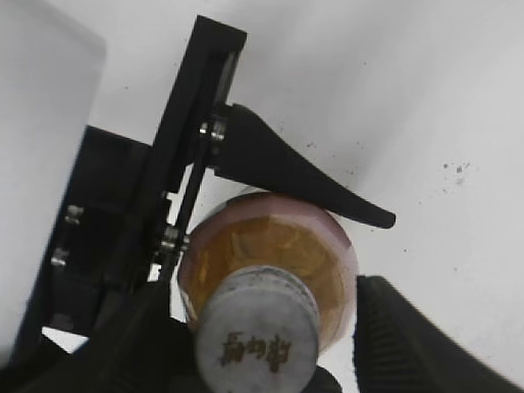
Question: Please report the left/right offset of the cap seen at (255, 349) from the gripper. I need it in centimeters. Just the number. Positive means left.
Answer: 0.3

